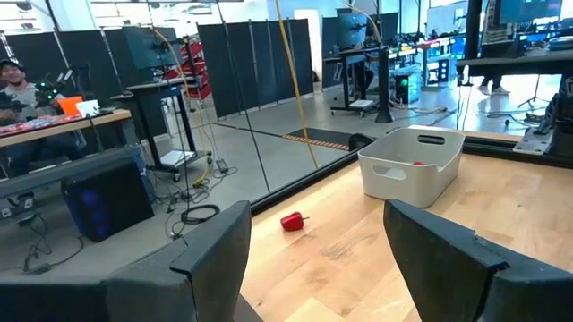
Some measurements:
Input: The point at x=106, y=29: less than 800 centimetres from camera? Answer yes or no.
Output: Yes
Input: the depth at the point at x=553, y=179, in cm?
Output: The depth of the point at x=553, y=179 is 51.5 centimetres.
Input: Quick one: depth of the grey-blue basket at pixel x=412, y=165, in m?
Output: The z-distance from the camera to the grey-blue basket at pixel x=412, y=165 is 0.463 metres.
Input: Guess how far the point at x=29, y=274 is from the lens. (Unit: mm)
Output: The point at x=29, y=274 appears at a camera distance of 2009 millimetres.
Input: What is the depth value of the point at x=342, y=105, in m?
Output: Measured from the camera, the point at x=342, y=105 is 5.133 metres away.
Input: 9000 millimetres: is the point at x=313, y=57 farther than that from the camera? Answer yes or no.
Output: No
